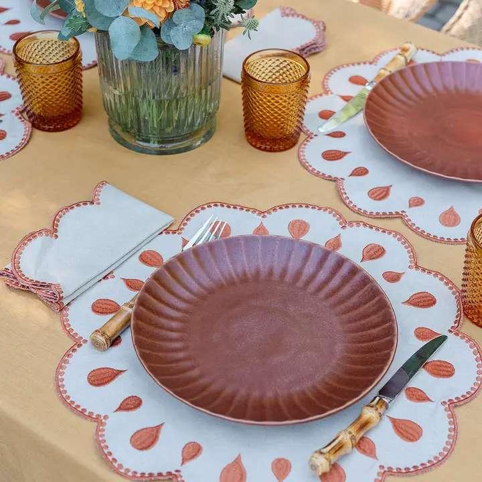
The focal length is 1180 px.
| distance camera to the amber drinking glass at <49, 79> | 1.4 m |
| deeper object, the terracotta dinner plate at <264, 330> vs the textured amber glass at <274, 98> | The textured amber glass |
| true distance the amber drinking glass at <49, 79> to the textured amber glass at <274, 98> | 0.3 m |
| the folded napkin at <275, 37> distance from the terracotta dinner plate at <264, 330> | 0.6 m |
| lens-to-ribbed glass vase at <162, 96> distance | 1.4 m |
| closer to camera (the spot at pixel <353, 42> vs the spot at pixel <162, 8>) | The spot at pixel <162, 8> |
| the folded napkin at <275, 37> depth | 1.6 m |
| the spot at pixel <478, 385> z distance from camera | 1.2 m |
